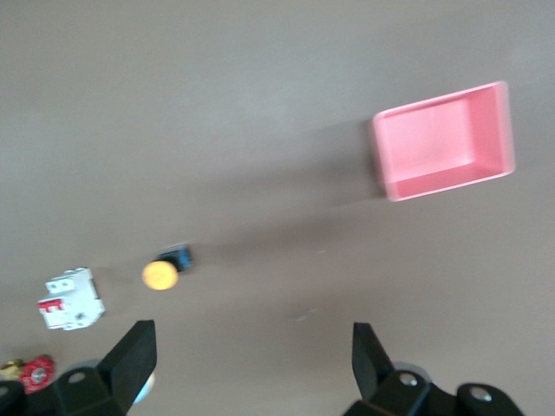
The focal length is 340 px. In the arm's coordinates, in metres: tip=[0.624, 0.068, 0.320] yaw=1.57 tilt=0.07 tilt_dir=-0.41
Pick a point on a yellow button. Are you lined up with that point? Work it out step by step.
Yellow button: pixel (159, 273)
Where the gripper would land: (276, 209)
Gap right in the image ~ -0.146 m
Gap up in the image ~ -0.065 m
Image right, in the arm's axes = (cos(yaw), sin(yaw)) = (cos(1.57), sin(1.57)) = (0.001, 1.000)
Image up, in the arm's axes = (-sin(yaw), cos(yaw)) = (-1.000, 0.001)
Move = gap right * image right + gap up * image up = -0.146 * (0.001, 1.000) + (-0.065) * (-1.000, 0.001) = (0.065, -0.146) m
Goal = tip + move = (0.624, 0.068) + (0.065, -0.146) = (0.689, -0.078) m
Distance to move = sqrt(0.065**2 + (-0.146)**2) = 0.160 m
Lined up (within 0.02 m)? 0.160 >= 0.02, so no
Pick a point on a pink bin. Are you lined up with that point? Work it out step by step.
Pink bin: pixel (447, 142)
Where the gripper would land: (276, 209)
Gap right in the image ~ 0.236 m
Gap up in the image ~ 0.092 m
Image right, in the arm's axes = (cos(yaw), sin(yaw)) = (cos(1.57), sin(1.57)) = (0.001, 1.000)
Image up, in the arm's axes = (-sin(yaw), cos(yaw)) = (-1.000, 0.001)
Move = gap right * image right + gap up * image up = 0.236 * (0.001, 1.000) + 0.092 * (-1.000, 0.001) = (-0.092, 0.236) m
Goal = tip + move = (0.624, 0.068) + (-0.092, 0.236) = (0.532, 0.304) m
Distance to move = sqrt((-0.092)**2 + 0.236**2) = 0.253 m
Lined up (within 0.02 m)? 0.253 >= 0.02, so no
